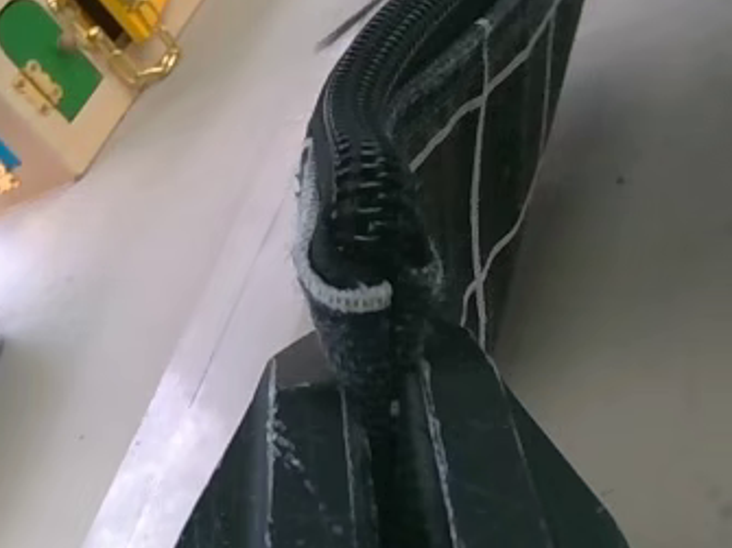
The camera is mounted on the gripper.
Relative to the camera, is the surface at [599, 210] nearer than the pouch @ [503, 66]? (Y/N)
N
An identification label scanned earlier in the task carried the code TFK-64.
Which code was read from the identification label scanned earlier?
TFK-64
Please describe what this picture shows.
A dark gripper is positioned at the end of a black zippered item with pale lines on its side, which rests on a light surface near a partly visible object with a small door and metal fittings.
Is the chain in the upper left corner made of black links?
No, the links are gold-coloured.
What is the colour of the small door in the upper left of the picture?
The small door is green.
